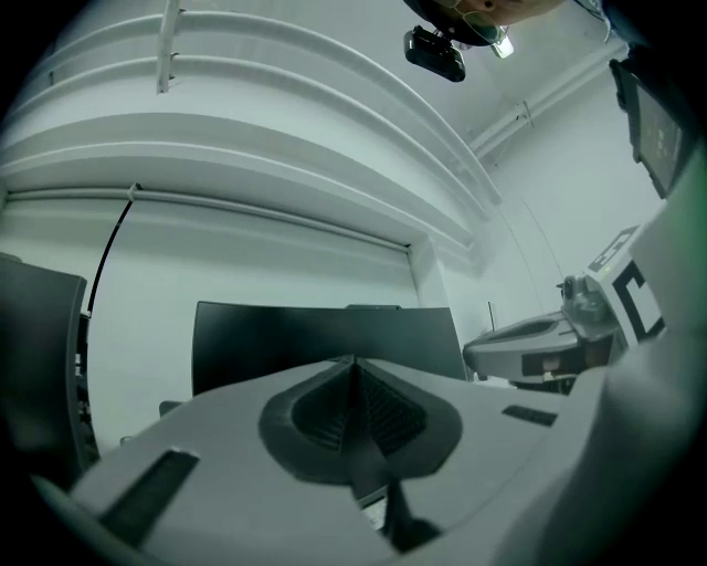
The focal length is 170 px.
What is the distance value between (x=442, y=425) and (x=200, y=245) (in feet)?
2.74

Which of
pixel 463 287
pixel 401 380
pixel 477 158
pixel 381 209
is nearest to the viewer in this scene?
pixel 401 380

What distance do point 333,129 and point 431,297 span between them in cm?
125.0

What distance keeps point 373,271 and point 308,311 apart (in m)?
0.82

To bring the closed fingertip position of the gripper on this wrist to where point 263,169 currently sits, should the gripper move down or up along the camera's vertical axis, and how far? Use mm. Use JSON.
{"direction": "up", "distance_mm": 518}

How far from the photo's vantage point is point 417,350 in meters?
0.29

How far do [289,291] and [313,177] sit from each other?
1.796 feet

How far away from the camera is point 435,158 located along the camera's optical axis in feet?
2.66

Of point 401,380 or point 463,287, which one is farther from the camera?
point 463,287

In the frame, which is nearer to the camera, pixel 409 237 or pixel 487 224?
pixel 409 237

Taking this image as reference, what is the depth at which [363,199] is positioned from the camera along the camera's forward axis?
2.837 ft

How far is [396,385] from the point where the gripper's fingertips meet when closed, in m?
0.04

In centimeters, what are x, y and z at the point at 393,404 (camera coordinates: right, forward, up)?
(1.9, 6.6, -5.8)

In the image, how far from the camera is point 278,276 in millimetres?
683

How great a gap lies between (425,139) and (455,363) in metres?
2.38

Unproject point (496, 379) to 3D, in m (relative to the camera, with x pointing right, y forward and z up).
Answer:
(0.813, 0.694, -0.569)

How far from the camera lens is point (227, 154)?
0.49 meters

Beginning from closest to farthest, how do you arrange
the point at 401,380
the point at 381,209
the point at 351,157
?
1. the point at 401,380
2. the point at 351,157
3. the point at 381,209

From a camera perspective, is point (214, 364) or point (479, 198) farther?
point (479, 198)

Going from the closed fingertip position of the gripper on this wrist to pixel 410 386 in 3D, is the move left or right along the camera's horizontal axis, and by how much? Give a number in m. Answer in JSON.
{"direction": "right", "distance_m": 0.017}

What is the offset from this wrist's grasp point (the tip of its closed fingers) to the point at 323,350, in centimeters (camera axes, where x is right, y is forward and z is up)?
(-4.9, 9.9, -4.0)

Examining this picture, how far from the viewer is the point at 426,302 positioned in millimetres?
1089

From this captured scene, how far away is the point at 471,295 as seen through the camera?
1.30 meters

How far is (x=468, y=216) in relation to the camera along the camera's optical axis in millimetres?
1814

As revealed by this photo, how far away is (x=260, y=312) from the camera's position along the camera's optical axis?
0.19 metres

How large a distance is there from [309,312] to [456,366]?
373mm

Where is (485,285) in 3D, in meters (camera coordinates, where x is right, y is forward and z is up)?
(1.465, 1.580, -0.062)
